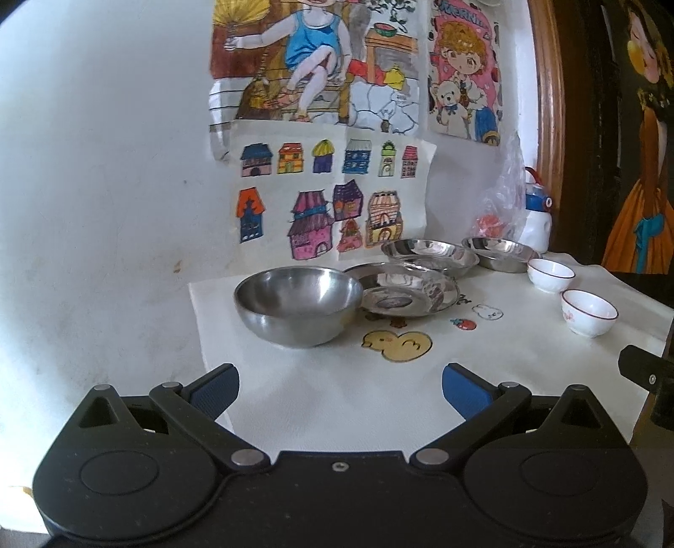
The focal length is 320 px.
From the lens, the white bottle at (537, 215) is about 57.4 centimetres away.
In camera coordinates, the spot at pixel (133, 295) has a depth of 39.3 centimetres.
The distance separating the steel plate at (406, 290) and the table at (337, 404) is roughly 23.5 centimetres.
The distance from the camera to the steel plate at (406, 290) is 42.6 centimetres.
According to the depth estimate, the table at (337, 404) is 22.9 centimetres from the camera.
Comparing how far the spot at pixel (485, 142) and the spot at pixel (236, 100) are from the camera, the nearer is the spot at pixel (236, 100).
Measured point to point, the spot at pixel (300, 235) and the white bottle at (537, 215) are 50.5 centimetres apart.
